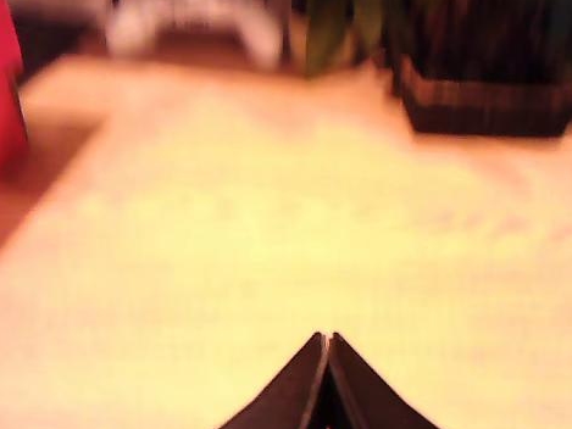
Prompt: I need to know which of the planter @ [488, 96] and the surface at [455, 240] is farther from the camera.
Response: the planter @ [488, 96]

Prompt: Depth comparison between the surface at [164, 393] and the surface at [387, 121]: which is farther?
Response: the surface at [387, 121]

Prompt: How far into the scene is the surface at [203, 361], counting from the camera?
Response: roughly 0.246 m

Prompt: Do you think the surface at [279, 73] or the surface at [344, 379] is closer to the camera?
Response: the surface at [344, 379]

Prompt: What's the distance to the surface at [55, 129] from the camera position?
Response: roughly 0.405 m

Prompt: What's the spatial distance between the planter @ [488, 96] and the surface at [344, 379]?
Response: roughly 0.337 m

